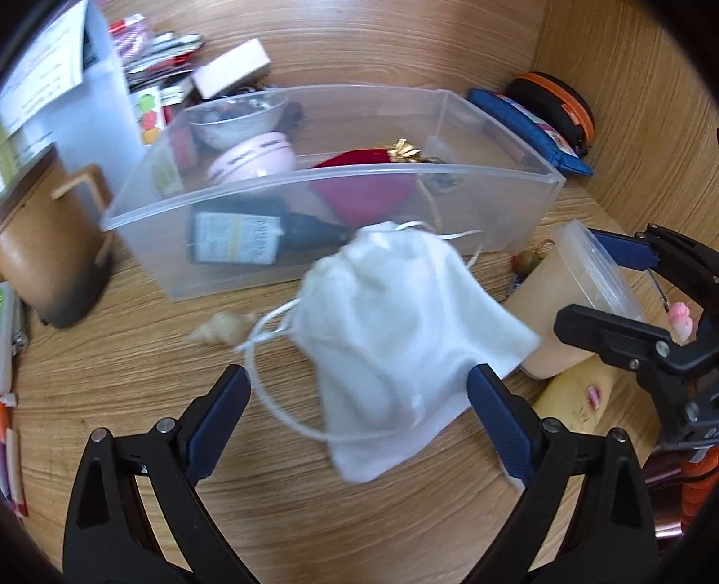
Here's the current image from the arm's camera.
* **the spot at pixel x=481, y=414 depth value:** 8.9 cm
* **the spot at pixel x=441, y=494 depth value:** 10.0 cm
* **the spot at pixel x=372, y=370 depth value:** 9.4 cm
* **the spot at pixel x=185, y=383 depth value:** 12.0 cm
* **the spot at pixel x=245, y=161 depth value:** 13.9 cm
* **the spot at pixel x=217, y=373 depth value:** 12.6 cm
